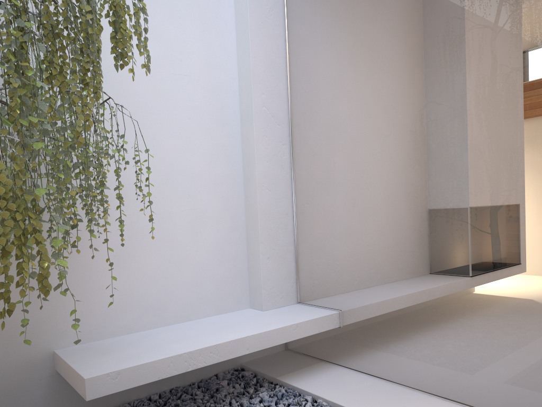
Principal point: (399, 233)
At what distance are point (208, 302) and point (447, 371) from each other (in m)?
1.72

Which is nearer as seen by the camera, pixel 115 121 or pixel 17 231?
pixel 17 231

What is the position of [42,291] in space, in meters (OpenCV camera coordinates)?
(-1.07, 0.18, 1.35)

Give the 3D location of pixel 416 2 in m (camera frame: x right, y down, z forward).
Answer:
(0.09, -1.25, 2.41)

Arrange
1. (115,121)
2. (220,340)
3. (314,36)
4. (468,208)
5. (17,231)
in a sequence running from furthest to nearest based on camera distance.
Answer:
(314,36) → (115,121) → (220,340) → (468,208) → (17,231)

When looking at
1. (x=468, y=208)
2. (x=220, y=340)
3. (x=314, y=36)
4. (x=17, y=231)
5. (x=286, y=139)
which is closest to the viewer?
(x=17, y=231)

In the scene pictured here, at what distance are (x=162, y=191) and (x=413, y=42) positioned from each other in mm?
1789

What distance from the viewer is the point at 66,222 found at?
186 cm

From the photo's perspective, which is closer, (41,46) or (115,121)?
(41,46)

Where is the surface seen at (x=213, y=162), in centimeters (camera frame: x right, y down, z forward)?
(-127, -49, 306)

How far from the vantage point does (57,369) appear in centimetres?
238

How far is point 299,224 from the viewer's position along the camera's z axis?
329 centimetres

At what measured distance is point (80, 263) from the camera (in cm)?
252

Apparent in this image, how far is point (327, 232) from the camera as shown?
306cm

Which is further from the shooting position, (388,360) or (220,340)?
(388,360)

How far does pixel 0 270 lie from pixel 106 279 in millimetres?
1676

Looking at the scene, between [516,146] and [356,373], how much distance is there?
69.1 inches

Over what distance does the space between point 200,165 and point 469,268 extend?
1.96 m

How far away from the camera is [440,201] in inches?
93.7

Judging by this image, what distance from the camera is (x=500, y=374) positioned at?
2195mm

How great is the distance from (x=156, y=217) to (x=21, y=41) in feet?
4.75

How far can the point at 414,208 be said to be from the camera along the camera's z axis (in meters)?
2.51

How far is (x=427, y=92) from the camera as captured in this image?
2.39 m
